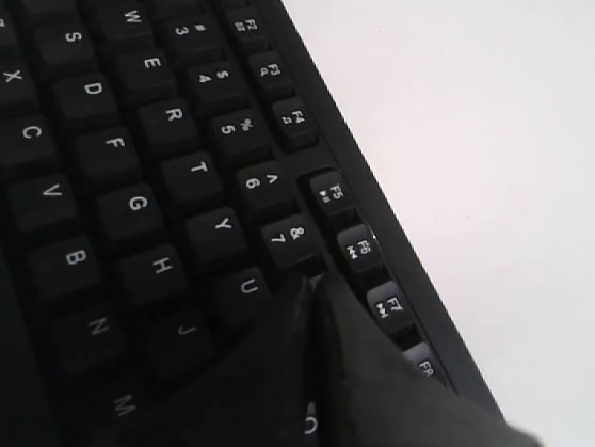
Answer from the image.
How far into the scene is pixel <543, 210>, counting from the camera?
~22.0 cm
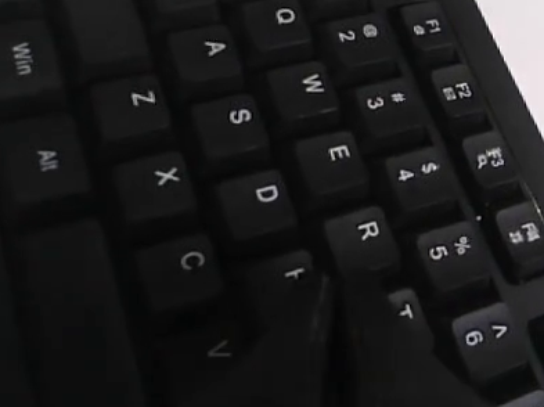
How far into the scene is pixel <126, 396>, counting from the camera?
~13.1 cm
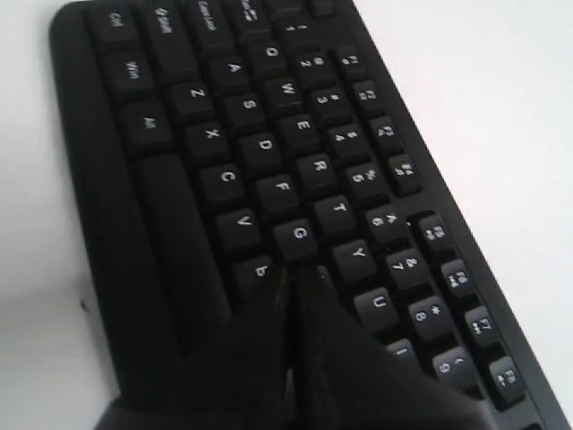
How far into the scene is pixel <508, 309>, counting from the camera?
~17.8 cm
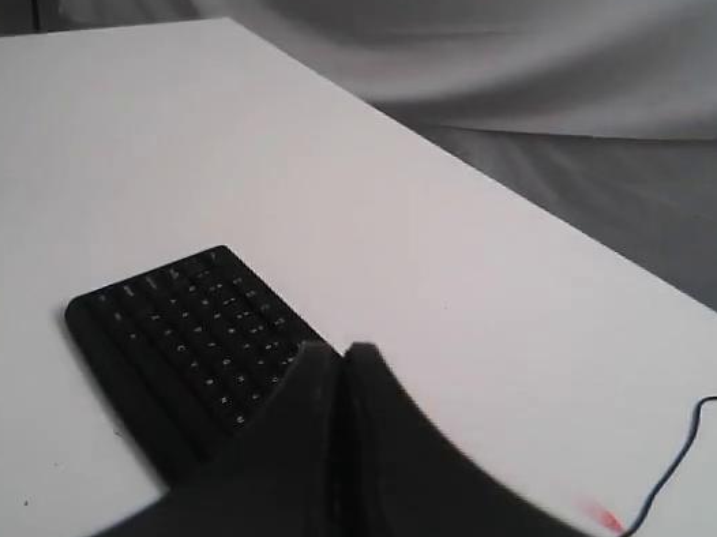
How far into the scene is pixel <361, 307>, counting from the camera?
~56.7 cm
